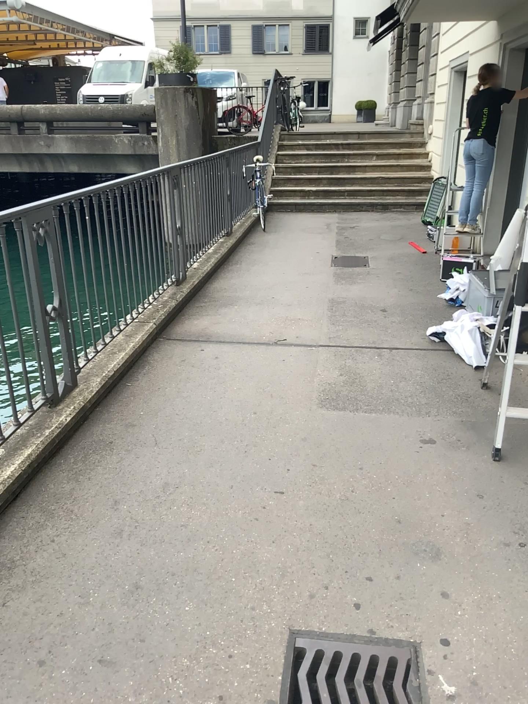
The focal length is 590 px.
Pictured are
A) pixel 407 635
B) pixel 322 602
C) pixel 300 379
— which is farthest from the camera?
pixel 300 379

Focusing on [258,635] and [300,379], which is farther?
[300,379]

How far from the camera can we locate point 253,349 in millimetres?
4078

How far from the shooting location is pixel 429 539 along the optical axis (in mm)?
2264

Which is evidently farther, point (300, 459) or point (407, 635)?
point (300, 459)

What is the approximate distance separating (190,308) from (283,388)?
64.9 inches

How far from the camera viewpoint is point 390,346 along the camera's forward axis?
162 inches

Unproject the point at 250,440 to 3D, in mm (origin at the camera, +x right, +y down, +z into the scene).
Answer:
(-64, 483, 2953)

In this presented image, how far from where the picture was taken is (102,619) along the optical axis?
1911 mm

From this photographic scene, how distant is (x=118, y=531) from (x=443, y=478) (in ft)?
4.65

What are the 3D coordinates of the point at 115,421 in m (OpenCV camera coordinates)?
(-0.79, 0.41, 3.13)

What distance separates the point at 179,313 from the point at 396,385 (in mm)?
2010

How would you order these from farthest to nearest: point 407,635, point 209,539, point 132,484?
point 132,484
point 209,539
point 407,635

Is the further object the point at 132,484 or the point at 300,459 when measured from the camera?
the point at 300,459

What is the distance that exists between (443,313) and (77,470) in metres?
3.21

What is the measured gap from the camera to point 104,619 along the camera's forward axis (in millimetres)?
1911

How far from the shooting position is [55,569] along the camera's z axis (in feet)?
6.96

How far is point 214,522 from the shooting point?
2363 millimetres

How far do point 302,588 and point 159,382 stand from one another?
1.83 m

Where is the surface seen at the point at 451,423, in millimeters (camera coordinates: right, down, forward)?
(989, 417, 3078)

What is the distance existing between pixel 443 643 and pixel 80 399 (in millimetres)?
2097

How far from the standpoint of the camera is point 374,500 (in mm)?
2486

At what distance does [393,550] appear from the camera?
2.21m
